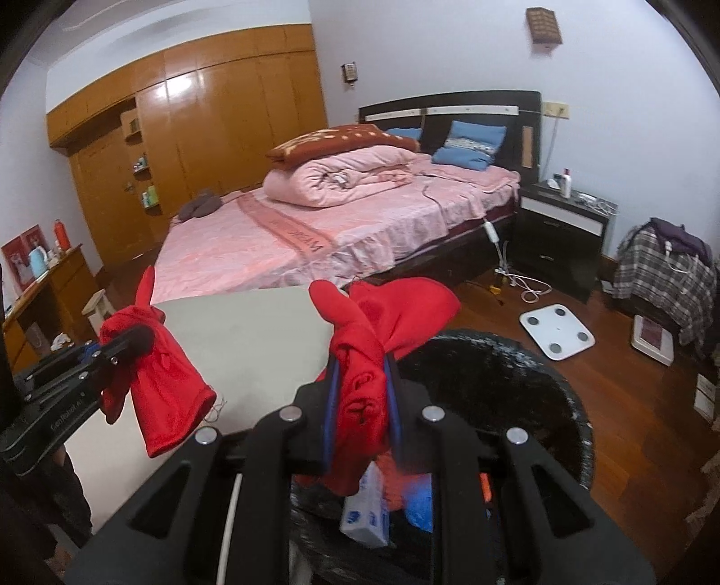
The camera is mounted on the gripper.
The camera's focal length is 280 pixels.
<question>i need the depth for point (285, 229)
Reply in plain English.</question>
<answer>105.5 centimeters from the camera.</answer>
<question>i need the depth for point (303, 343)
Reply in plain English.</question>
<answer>42.6 centimeters from the camera.</answer>
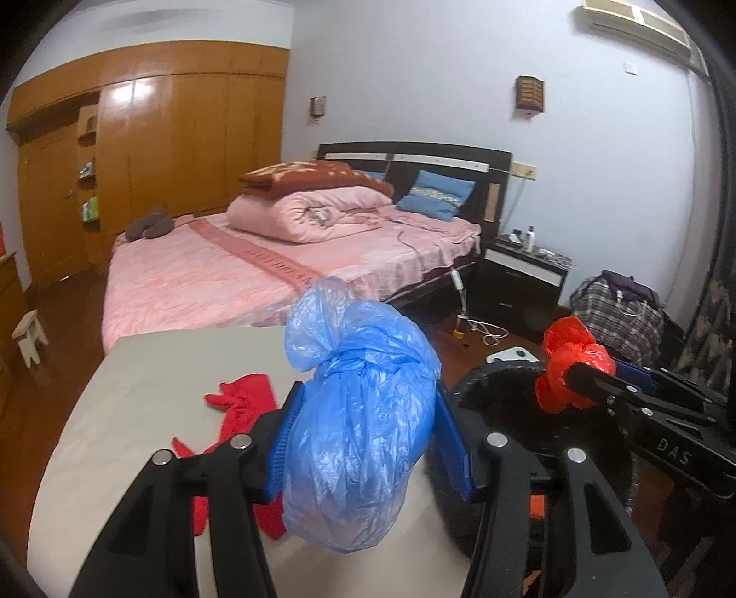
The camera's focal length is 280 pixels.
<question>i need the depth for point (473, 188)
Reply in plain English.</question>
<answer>162.6 centimeters from the camera.</answer>
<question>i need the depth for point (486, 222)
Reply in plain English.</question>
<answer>168.7 centimeters from the camera.</answer>
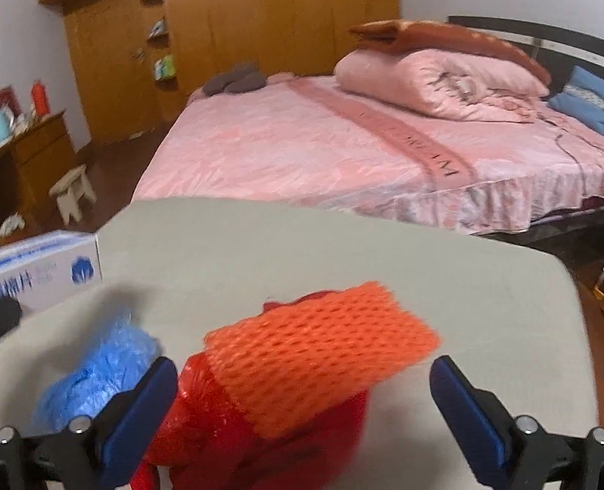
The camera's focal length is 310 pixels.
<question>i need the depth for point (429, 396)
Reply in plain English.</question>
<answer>16.2 centimeters from the camera.</answer>
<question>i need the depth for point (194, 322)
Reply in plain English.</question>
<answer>22.7 centimeters from the camera.</answer>
